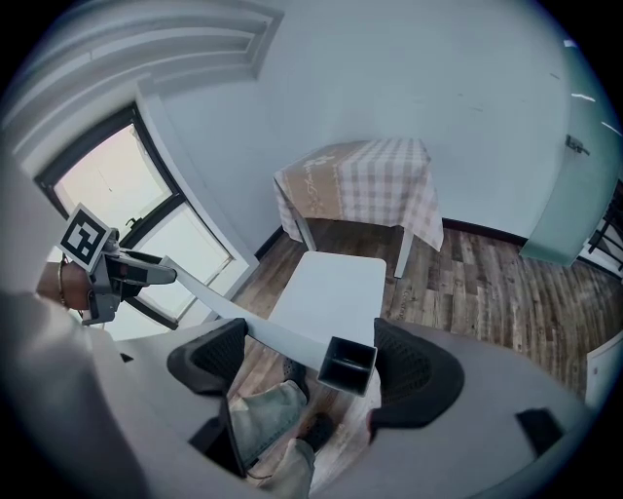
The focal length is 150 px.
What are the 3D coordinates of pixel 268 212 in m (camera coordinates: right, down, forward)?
(-0.412, -0.362, 1.449)

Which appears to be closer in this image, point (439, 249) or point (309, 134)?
point (439, 249)

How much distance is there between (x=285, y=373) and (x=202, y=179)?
133.2 cm

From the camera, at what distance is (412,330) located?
0.231 feet

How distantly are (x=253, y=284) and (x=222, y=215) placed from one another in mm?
647

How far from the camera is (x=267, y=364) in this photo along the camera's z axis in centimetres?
77.1

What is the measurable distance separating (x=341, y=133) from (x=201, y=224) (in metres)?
1.441

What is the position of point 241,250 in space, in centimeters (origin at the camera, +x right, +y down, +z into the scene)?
(-59.1, 2.1, 124.0)

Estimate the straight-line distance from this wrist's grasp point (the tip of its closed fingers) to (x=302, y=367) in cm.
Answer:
83.3

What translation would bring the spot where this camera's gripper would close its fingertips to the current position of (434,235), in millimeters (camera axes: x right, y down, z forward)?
(508, -106, 377)

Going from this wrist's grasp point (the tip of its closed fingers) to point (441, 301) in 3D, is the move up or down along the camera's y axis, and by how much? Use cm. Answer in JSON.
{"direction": "down", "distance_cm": 27.9}

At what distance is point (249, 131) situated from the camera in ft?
3.407

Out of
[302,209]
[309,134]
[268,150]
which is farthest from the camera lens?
[268,150]

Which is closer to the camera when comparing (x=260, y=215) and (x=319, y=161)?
(x=319, y=161)

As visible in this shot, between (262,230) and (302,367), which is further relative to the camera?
(262,230)

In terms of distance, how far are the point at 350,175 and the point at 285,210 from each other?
51.3 cm

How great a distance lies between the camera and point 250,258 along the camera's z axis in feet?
4.374

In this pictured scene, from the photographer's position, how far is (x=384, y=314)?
0.795 meters

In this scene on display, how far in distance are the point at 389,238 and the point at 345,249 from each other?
40.8 cm

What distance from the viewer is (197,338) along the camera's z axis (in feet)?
0.201

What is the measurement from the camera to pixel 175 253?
1.045 metres

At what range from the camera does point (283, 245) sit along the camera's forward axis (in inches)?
60.63

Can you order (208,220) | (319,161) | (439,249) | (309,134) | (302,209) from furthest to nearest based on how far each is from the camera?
(309,134), (208,220), (302,209), (319,161), (439,249)

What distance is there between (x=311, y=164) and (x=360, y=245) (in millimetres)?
788

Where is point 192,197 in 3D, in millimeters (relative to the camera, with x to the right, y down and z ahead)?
(-850, -374, 883)

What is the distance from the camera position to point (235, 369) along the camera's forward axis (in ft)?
0.260

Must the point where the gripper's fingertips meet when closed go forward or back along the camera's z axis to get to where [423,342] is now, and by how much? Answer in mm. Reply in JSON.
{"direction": "back", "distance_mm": 50}
